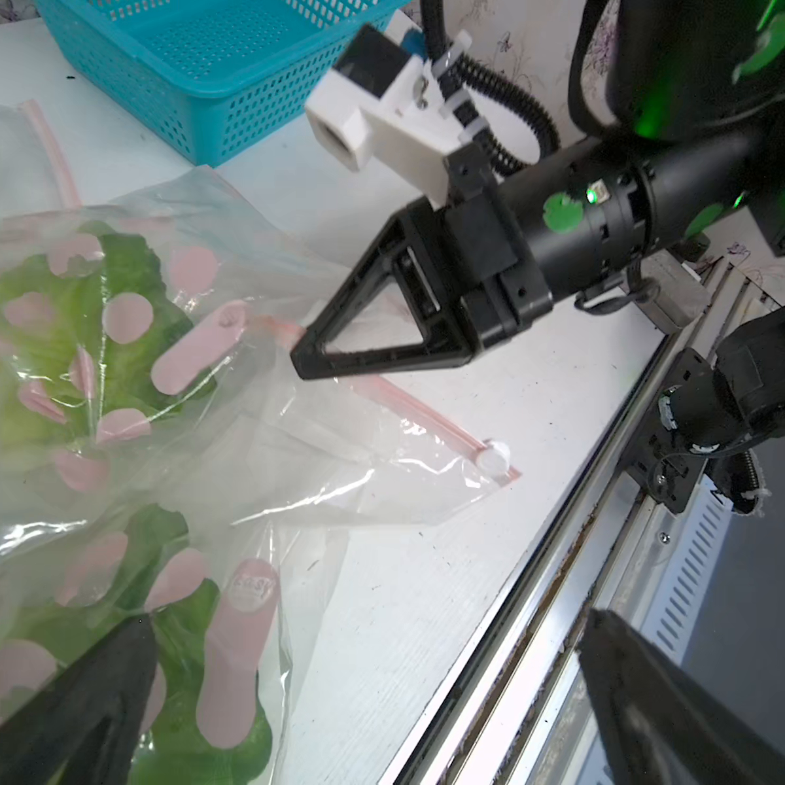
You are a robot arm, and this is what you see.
Say whether the blue basket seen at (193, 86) is less than 10 inches from the pincer tips.
(A) Yes
(B) No
=> B
